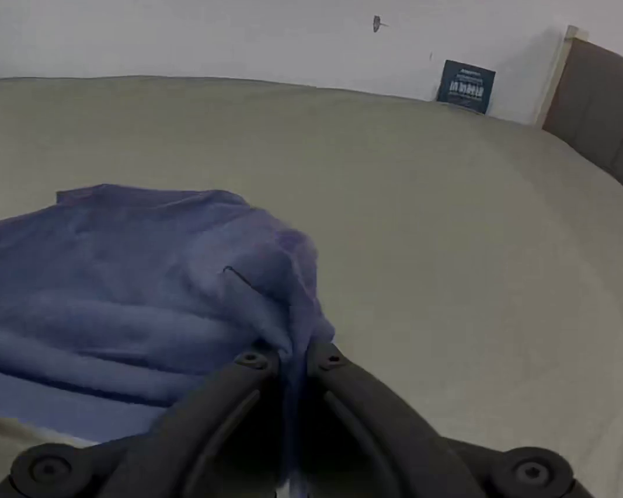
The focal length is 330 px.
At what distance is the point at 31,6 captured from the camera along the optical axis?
1.814ft

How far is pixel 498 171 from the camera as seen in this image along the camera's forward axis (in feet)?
1.76

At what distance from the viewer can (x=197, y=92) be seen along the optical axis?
2.126 feet

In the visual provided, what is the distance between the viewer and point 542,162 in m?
0.60

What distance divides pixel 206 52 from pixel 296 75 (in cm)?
25.4

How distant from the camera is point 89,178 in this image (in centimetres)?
36.8

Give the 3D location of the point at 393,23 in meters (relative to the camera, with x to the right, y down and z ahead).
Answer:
(0.223, -0.575, 0.705)

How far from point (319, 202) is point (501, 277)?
236 mm

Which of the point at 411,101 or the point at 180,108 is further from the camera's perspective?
the point at 411,101

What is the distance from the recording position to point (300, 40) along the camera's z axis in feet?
2.41

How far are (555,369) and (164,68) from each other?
1.02 metres

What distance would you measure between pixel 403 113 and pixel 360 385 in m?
0.73

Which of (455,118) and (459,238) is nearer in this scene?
(459,238)

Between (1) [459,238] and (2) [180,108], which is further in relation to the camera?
(2) [180,108]

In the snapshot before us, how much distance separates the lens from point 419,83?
0.82 meters

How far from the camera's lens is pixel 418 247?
367 millimetres

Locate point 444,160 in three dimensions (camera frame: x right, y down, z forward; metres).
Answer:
(0.235, -0.149, 0.537)
